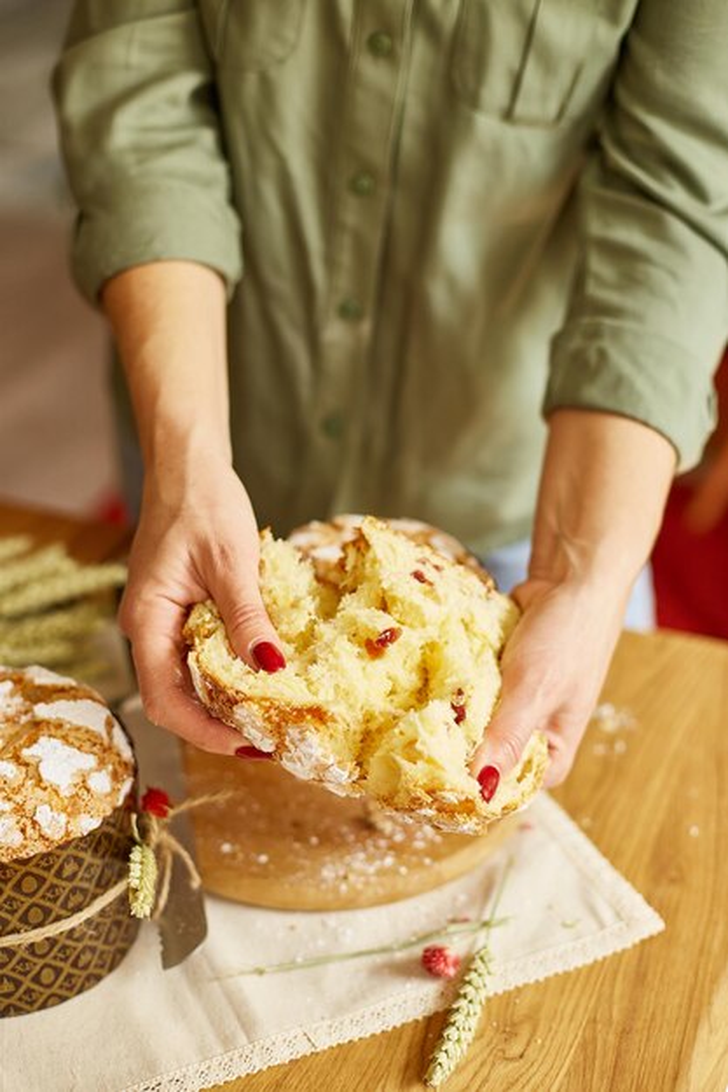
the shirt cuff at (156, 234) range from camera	50.2 inches
